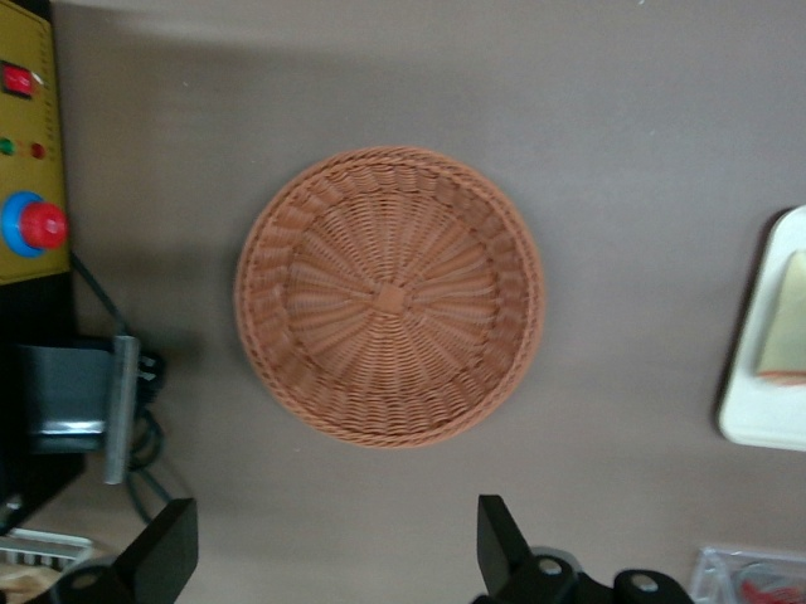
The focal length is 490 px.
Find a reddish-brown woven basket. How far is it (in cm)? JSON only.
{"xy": [391, 302], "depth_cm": 50.2}
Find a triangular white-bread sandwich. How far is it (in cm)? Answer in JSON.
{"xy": [782, 364], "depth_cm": 52.8}
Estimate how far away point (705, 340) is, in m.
0.53
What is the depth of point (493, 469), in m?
0.56
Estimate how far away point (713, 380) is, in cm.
53.9
